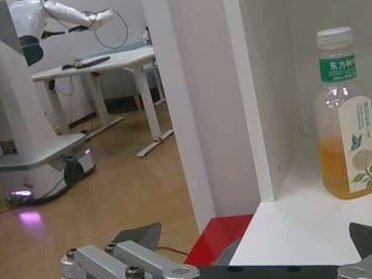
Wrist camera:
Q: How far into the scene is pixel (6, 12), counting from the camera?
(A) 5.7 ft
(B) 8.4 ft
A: B
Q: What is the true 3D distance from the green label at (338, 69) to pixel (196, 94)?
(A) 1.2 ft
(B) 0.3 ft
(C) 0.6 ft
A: A
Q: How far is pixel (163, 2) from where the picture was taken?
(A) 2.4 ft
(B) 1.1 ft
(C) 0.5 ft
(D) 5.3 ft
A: A
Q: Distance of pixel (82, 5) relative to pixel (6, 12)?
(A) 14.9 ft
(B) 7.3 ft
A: B
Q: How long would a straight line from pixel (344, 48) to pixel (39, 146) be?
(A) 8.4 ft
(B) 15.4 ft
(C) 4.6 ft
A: A
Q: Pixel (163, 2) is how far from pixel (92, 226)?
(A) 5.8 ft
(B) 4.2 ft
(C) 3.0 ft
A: A
